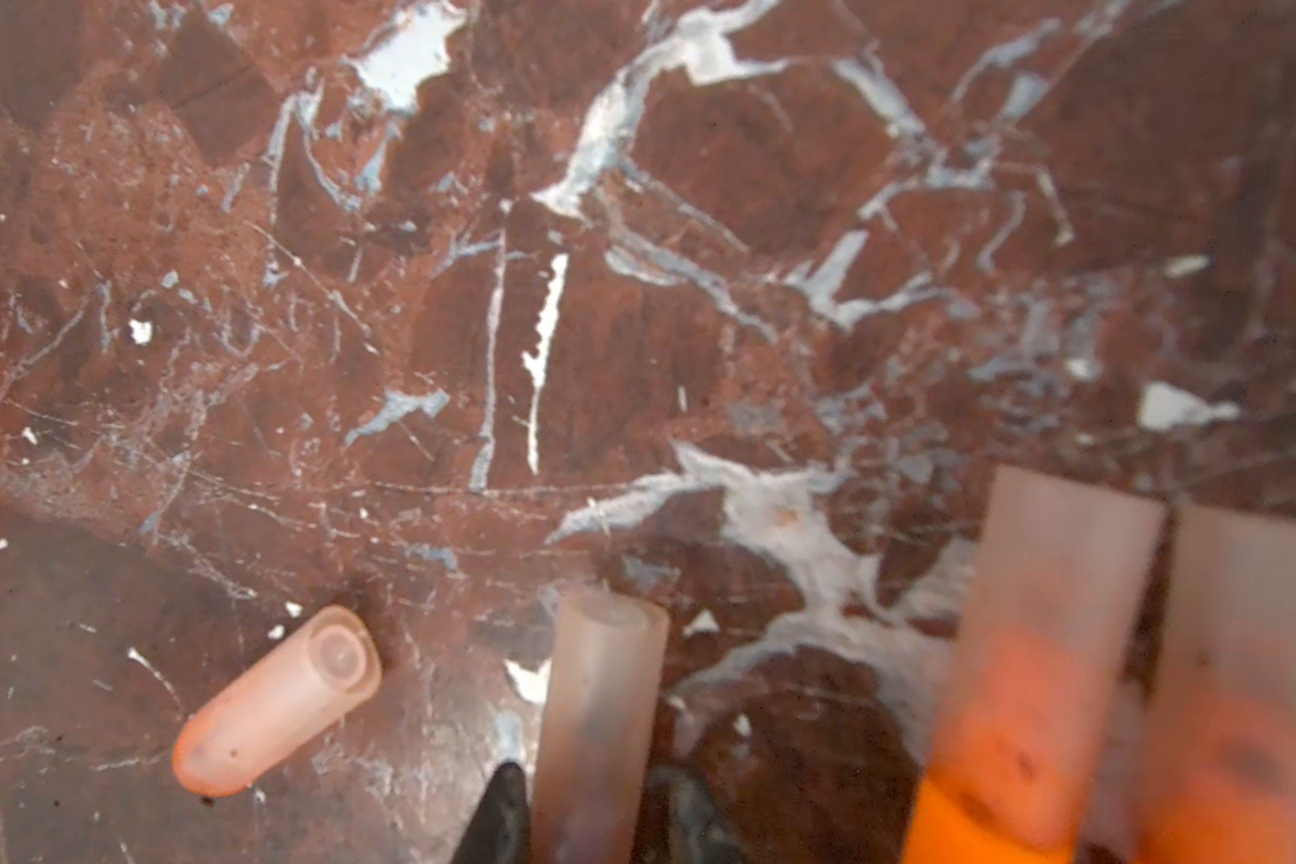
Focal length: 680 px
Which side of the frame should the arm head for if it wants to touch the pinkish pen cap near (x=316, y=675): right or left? left
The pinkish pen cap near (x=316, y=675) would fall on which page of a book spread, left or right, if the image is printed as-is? left
